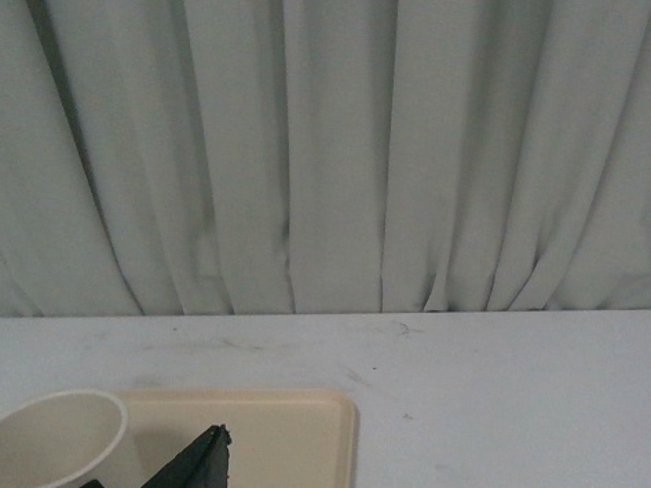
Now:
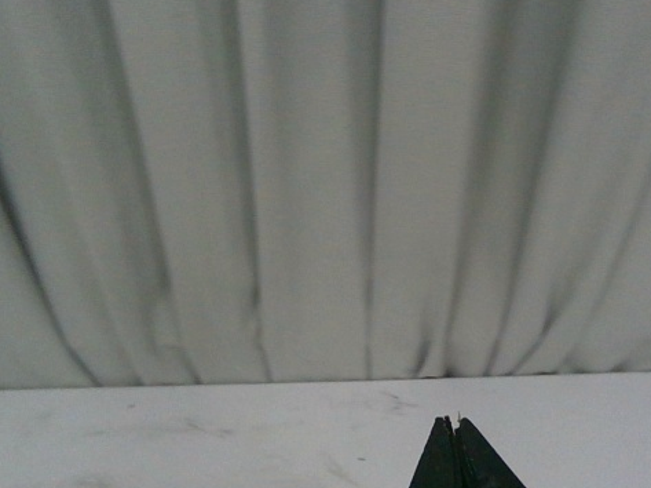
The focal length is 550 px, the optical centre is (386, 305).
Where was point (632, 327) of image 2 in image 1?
[611, 264]
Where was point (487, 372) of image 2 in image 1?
[485, 307]
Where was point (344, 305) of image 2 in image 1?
[361, 239]
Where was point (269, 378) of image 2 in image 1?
[293, 309]
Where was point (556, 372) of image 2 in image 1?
[546, 308]
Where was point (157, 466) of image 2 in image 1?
[200, 372]
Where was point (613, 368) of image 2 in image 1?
[597, 306]
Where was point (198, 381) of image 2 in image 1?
[232, 311]
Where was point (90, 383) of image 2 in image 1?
[138, 312]
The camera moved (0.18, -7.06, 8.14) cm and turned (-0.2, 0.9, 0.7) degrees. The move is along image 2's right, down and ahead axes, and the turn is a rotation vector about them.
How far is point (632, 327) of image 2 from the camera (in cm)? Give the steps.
Match in image 1: (611, 264)
Lens distortion: small
Without the rotation = (611, 264) rotated by (0.2, -0.9, -0.7) degrees = (601, 260)
Shift in y = 260 - 327 = -67 px
Pixels from centre = 260 - 305 = -45 px
Depth = (focal length × move down - pixels from centre × move ahead) / shift = (550 × (-7.06) - (-45) × 8.14) / (-67) = (-3883 - (-366.3)) / (-67) = -3516.7 / (-67) = 52.5 cm
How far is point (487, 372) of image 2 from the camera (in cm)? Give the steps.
Match in image 1: (485, 307)
Lens distortion: small
Without the rotation = (485, 307) rotated by (0.2, -0.9, -0.7) degrees = (476, 304)
Shift in y = 304 - 372 = -68 px
Pixels from centre = 304 - 305 = -1 px
Depth = (focal length × move down - pixels from centre × move ahead) / shift = (550 × (-7.06) - (-1) × 8.14) / (-68) = (-3883 - (-8.14)) / (-68) = -3874.86 / (-68) = 57.0 cm
